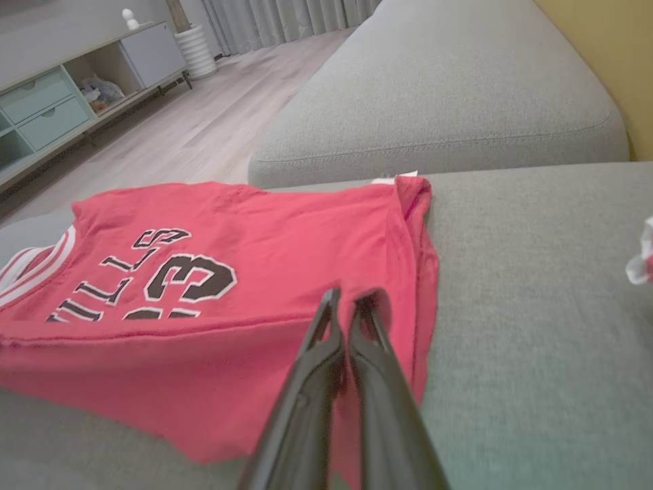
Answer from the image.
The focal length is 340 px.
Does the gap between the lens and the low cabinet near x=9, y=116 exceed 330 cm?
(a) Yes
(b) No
(b)
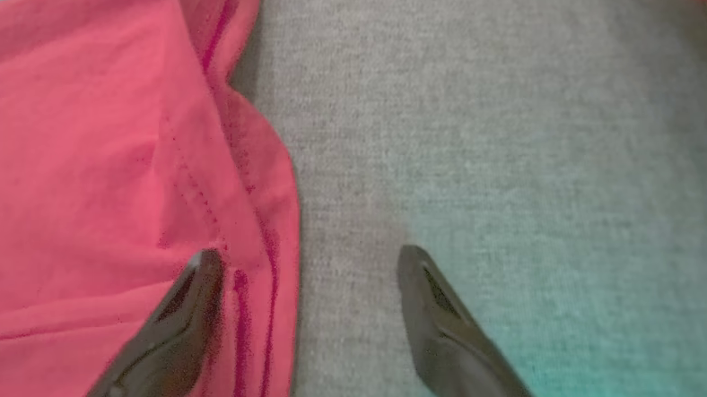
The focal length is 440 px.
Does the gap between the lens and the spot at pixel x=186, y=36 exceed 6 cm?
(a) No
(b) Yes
(b)
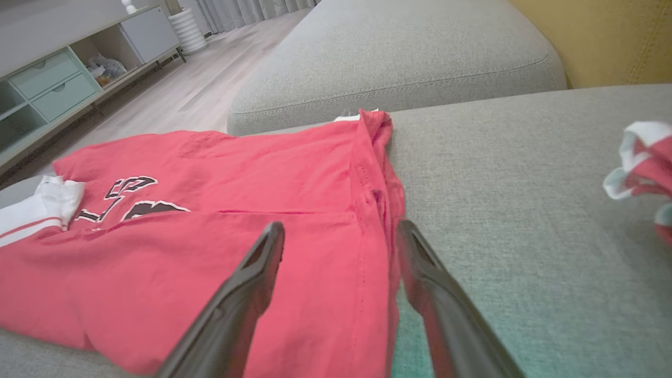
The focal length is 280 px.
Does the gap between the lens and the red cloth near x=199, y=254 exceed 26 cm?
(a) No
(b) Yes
(a)
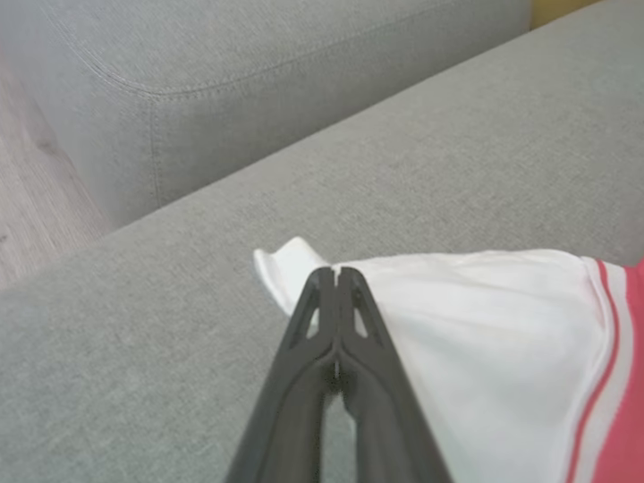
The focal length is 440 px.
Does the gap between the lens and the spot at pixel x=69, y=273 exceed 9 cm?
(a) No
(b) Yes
(b)
